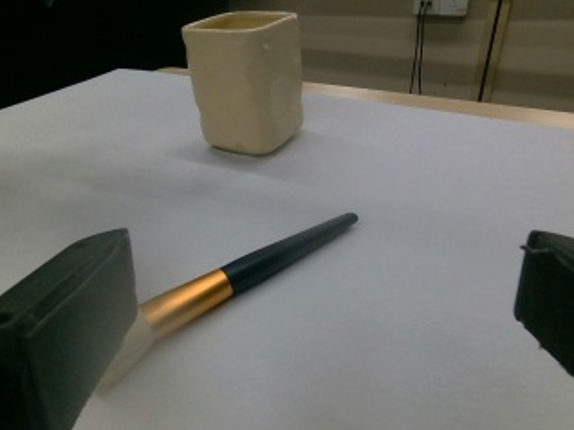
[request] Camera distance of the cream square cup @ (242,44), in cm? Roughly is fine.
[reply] About 30 cm
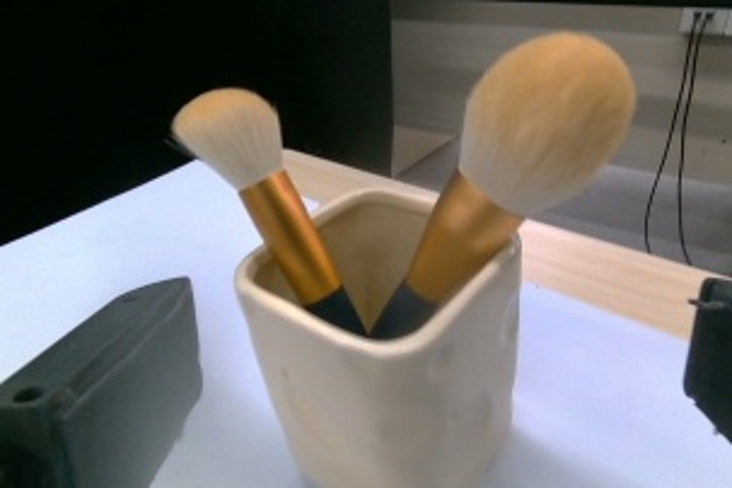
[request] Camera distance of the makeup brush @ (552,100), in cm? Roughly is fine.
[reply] About 14 cm
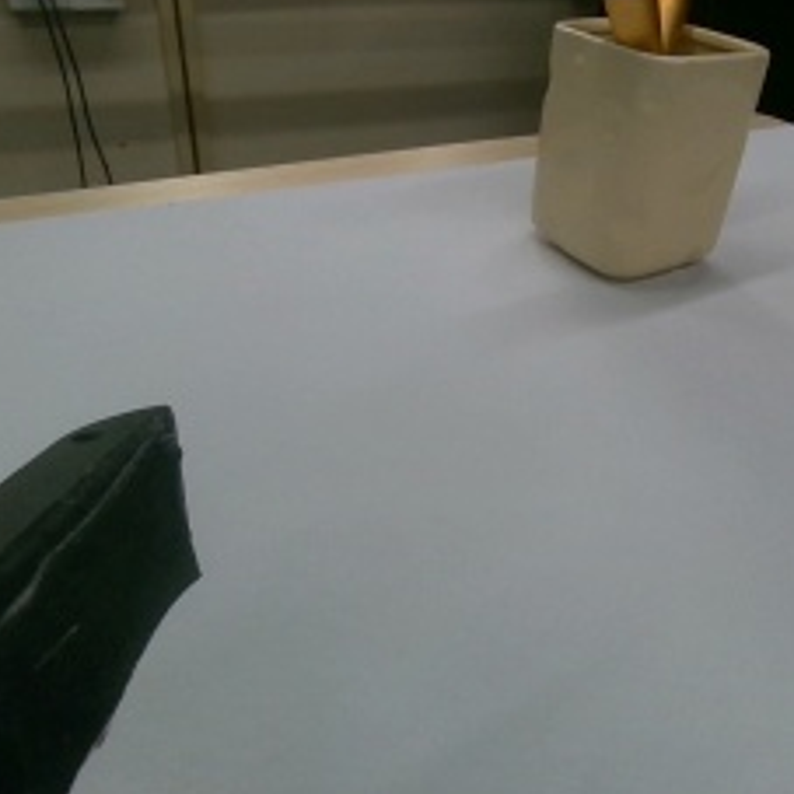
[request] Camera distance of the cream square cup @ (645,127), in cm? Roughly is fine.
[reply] About 33 cm
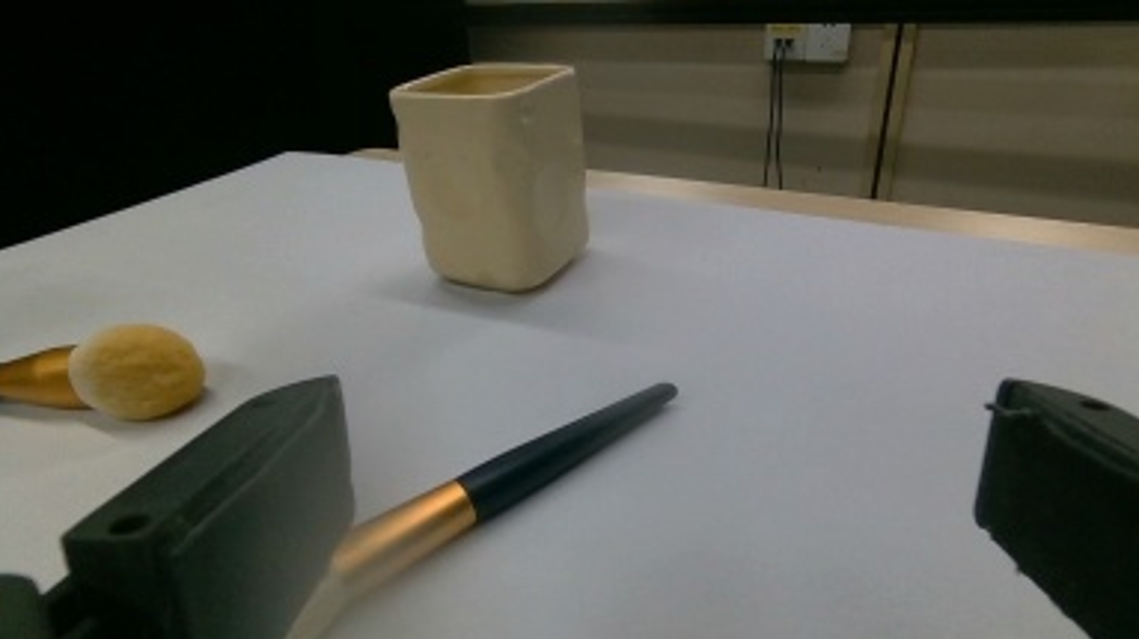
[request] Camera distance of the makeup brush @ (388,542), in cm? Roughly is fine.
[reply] About 20 cm
